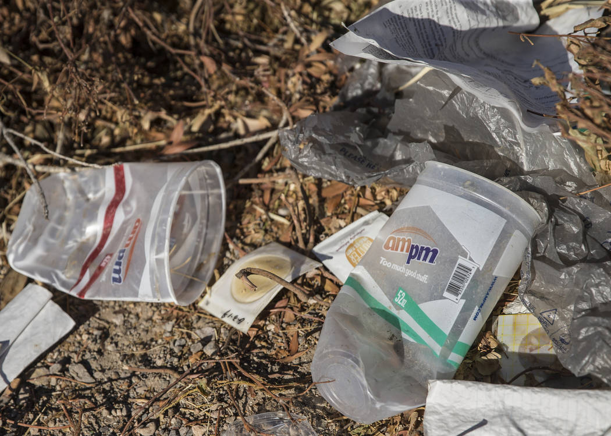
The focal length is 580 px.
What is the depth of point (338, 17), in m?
0.602
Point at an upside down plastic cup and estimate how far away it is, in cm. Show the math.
Location: (422, 292)
Opposite edges: (339, 410), (497, 184)
Span in the image = √((497 - 339)² + (410 - 184)²) = 276 px
True span ≈ 18.3 cm
Distance from the camera = focal length · true span / span in the image = 580 · 18.3 / 276 = 38.5 cm
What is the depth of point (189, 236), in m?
0.518
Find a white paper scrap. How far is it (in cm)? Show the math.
Location: (256, 300)
Opposite edges: (212, 314), (298, 253)
Span in the image = √((298 - 212)² + (314 - 253)²) = 105 px
True span ≈ 8.7 cm
Distance from the camera = focal length · true span / span in the image = 580 · 8.7 / 105 = 48.1 cm
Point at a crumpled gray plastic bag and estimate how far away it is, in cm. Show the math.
Location: (419, 132)
Opposite edges: (282, 132), (578, 146)
Span in the image = √((578 - 282)² + (146 - 132)²) = 296 px
True span ≈ 24.1 cm
Distance from the camera = focal length · true span / span in the image = 580 · 24.1 / 296 = 47.2 cm
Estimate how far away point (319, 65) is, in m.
0.569
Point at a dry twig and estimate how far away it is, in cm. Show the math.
Location: (271, 277)
Opposite edges: (237, 271), (306, 293)
Span in the image = √((306 - 237)² + (293 - 271)²) = 72 px
True span ≈ 5.4 cm
Distance from the camera = focal length · true span / span in the image = 580 · 5.4 / 72 = 43.5 cm
